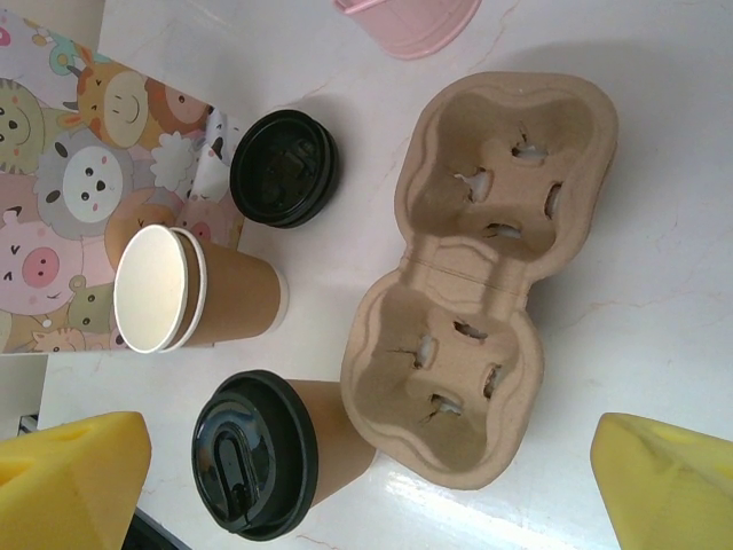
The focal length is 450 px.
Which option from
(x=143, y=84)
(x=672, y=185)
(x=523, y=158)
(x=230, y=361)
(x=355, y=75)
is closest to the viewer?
(x=672, y=185)

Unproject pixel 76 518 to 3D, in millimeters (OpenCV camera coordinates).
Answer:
(-47, 40, 73)

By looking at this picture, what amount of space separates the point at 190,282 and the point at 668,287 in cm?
26.9

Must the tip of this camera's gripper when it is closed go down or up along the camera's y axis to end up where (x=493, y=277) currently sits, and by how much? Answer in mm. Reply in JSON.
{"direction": "up", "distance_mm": 32}

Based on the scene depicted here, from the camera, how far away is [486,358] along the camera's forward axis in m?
0.260

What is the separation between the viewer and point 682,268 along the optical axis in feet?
0.713

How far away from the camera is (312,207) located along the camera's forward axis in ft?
1.099

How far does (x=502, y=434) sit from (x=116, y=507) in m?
0.170

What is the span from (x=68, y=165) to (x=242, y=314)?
0.492 feet

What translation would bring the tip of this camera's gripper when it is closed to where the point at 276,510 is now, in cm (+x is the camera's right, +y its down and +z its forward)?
(-4.5, 8.3, 12.8)

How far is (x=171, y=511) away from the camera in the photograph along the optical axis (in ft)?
1.412

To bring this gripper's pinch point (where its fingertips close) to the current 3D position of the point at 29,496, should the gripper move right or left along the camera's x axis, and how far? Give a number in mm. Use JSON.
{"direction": "left", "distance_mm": 49}

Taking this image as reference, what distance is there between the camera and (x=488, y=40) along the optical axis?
29.1cm

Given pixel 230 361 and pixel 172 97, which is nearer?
pixel 172 97

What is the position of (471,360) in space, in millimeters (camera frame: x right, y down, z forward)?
(63, 50, 265)

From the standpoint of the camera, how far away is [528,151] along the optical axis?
0.851 feet

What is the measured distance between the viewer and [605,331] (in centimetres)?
23.4

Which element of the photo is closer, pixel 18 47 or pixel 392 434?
pixel 392 434

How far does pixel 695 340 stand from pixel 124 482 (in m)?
0.239

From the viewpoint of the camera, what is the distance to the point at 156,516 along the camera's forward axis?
17.49 inches

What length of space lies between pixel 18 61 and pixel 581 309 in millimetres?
355

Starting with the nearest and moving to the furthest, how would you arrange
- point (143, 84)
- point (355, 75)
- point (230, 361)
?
point (143, 84) → point (355, 75) → point (230, 361)

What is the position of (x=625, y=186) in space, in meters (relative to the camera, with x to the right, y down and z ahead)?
(0.138, -0.047, 0.236)

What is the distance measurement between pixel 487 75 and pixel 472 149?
1.77 inches

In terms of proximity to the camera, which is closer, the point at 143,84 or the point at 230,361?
the point at 143,84

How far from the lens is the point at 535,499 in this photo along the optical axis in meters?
0.244

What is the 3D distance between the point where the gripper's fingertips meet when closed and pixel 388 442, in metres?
0.160
